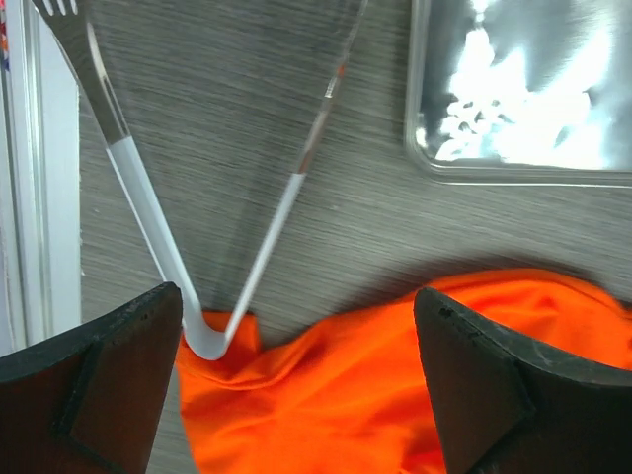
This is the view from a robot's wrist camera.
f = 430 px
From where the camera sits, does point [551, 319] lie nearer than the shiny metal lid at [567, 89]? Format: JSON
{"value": false}
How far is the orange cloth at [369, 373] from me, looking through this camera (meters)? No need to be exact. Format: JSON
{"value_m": 0.26}
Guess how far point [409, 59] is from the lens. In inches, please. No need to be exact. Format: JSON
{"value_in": 8}
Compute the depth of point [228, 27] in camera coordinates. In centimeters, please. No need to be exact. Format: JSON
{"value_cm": 19}
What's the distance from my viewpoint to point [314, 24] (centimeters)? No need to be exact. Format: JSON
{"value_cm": 19}
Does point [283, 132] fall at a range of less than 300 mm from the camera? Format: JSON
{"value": true}
